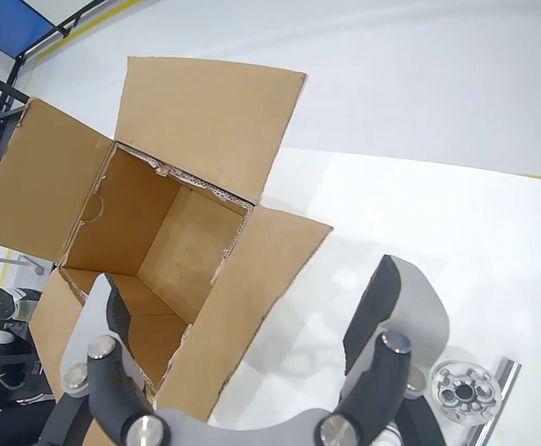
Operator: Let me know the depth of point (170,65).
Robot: 12.8 in
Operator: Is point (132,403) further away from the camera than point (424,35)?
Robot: no
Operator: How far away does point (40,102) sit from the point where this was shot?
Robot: 13.0 in
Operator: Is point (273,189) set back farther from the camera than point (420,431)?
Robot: yes
